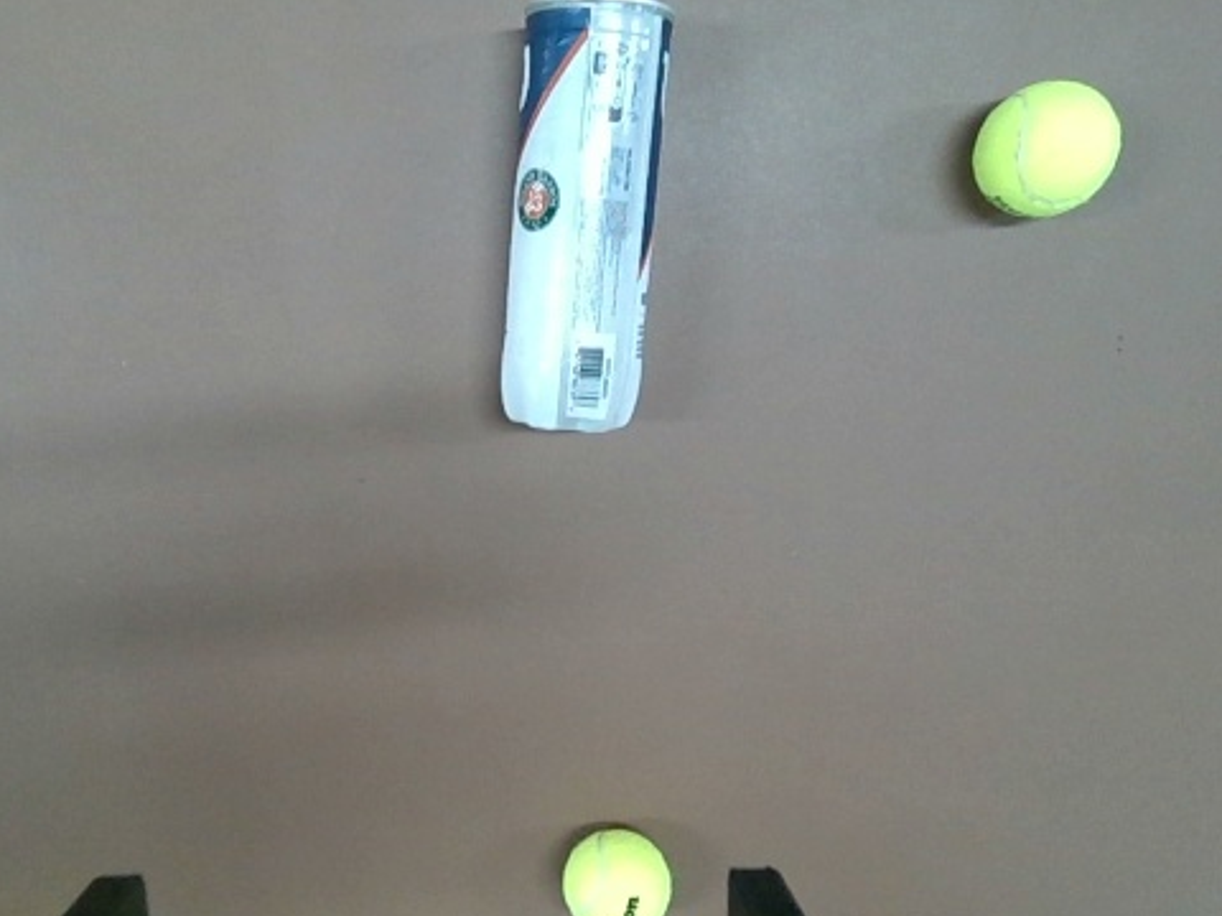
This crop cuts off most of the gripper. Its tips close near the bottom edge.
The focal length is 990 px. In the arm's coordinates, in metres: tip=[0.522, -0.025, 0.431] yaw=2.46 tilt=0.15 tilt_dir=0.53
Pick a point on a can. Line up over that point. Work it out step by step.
Can: pixel (596, 47)
Where the gripper would land: (517, 443)
Error right in the image ≈ 0.040 m
Error up in the image ≈ 0.204 m
Image right, in the arm's axes = (cos(yaw), sin(yaw)) = (cos(2.46), sin(2.46)) = (-0.777, 0.630)
Image up, in the arm's axes = (-sin(yaw), cos(yaw)) = (-0.630, -0.777)
Move = error right × image right + error up × image up = 0.040 × (-0.777, 0.630) + 0.204 × (-0.630, -0.777) = (-0.160, -0.133) m
New position = tip + move = (0.522, -0.025) + (-0.160, -0.133) = (0.362, -0.158) m
Distance to move = √((-0.160)² + (-0.133)²) = 0.208 m
Lined up to begin with (within 0.02 m)? 0.208 ≥ 0.02, so no
